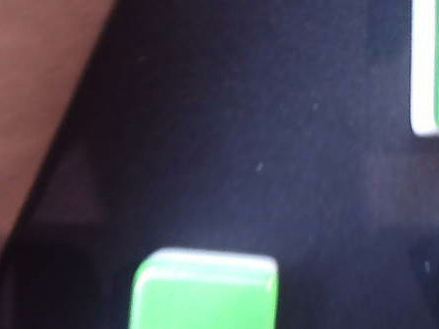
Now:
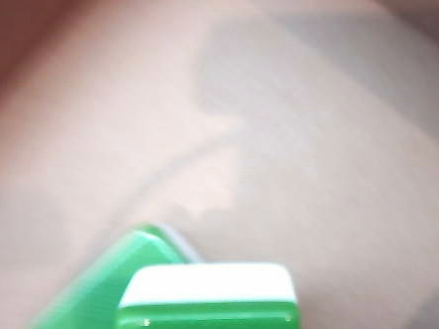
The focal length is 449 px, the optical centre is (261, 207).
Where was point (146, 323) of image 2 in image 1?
moved
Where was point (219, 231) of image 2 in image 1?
out of view
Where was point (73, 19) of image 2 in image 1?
out of view
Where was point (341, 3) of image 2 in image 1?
out of view
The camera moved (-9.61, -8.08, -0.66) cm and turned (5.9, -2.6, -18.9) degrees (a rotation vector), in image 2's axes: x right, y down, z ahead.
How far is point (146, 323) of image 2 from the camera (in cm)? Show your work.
In image 1: it moved, so can't triangulate
Depth ≈ 7.4 cm
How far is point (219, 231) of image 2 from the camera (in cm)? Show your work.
In image 1: out of view, so can't triangulate
Depth ≈ 13.6 cm
